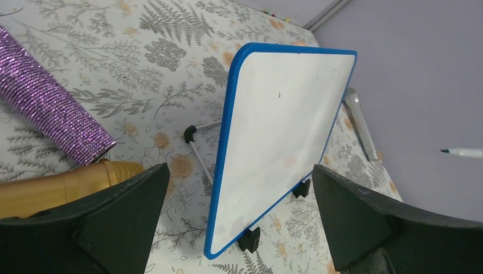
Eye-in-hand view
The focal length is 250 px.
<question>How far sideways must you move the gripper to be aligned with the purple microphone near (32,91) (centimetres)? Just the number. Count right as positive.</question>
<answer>-16.8</answer>
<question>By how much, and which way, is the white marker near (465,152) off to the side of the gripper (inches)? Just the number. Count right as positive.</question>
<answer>+8.8</answer>
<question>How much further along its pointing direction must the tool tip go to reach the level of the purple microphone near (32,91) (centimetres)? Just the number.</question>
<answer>7.3</answer>
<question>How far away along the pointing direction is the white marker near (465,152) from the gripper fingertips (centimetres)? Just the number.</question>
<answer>6.3</answer>
